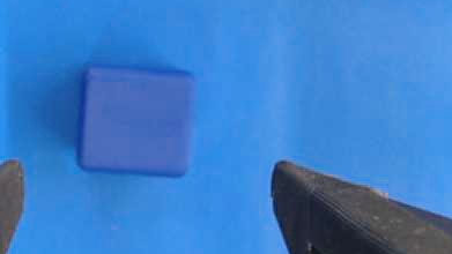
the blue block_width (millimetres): 40
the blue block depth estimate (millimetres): 263
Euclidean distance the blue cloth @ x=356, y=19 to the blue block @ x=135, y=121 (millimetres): 109
